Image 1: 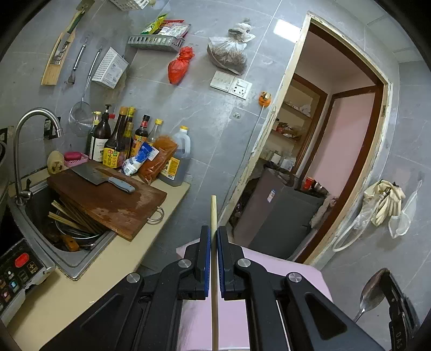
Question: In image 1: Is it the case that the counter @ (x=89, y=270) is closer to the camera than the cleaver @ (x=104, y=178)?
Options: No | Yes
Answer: Yes

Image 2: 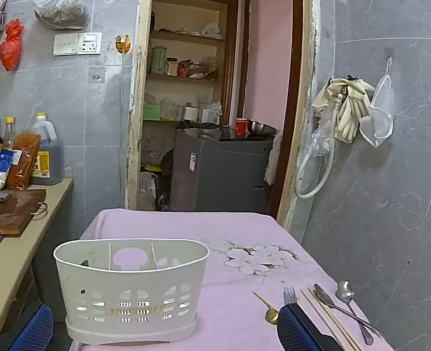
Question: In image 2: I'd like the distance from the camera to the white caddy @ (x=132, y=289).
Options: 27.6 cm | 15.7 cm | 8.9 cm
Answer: 27.6 cm

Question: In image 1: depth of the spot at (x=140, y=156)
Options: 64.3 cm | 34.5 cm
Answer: 64.3 cm

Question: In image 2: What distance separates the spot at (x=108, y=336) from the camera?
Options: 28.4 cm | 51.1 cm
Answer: 28.4 cm

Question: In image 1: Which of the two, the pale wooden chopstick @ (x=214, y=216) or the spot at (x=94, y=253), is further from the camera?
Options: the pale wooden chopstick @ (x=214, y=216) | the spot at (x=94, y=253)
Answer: the spot at (x=94, y=253)

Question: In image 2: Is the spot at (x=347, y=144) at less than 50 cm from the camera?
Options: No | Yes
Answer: No

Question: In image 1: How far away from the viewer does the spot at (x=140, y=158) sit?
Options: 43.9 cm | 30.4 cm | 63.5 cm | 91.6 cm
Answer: 63.5 cm

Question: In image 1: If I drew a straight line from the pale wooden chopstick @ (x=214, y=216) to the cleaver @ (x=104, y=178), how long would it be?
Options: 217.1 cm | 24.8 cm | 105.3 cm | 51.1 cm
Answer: 51.1 cm

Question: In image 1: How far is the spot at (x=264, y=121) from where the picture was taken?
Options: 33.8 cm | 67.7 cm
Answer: 67.7 cm

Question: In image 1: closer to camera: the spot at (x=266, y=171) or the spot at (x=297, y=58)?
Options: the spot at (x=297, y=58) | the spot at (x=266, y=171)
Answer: the spot at (x=297, y=58)

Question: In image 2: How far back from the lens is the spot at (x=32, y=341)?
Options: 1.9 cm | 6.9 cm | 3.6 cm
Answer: 6.9 cm

